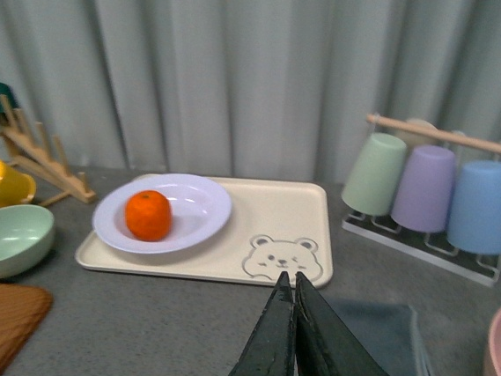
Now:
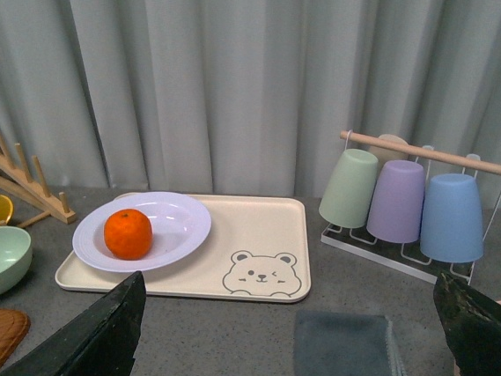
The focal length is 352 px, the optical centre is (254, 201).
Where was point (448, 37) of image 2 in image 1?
[486, 16]
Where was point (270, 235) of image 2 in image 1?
[290, 220]
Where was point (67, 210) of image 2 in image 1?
[87, 190]
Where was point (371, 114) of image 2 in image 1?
[397, 97]
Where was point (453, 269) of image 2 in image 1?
[481, 261]
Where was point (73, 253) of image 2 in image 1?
[94, 233]
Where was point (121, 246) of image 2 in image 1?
[142, 228]
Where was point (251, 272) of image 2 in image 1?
[271, 257]
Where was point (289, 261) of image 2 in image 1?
[310, 247]
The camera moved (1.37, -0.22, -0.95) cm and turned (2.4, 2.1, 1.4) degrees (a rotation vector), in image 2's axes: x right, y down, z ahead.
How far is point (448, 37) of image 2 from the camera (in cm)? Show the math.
In image 1: (486, 16)
Lens distortion: small
Corrected for the turn = (486, 16) rotated by (-2.4, -2.1, -1.4) degrees = (459, 33)
Disparity in x = 459 - 448 = 11 px
Pixels from centre = 459 - 254 = 205 px
Depth = (focal length * move right - pixels from centre * move ahead) / disparity = (352 * 1.37 - 205 * (-0.95)) / 11 = (482.24 - (-194.75)) / 11 = 676.99 / 11 = 61.5 cm
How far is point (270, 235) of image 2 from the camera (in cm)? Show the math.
In image 1: (290, 220)
Lens distortion: small
Corrected for the turn = (290, 220) rotated by (-2.4, -2.1, -1.4) degrees = (278, 234)
Disparity in x = 278 - 270 = 8 px, too small to triangulate
Depth: about 62.0 cm
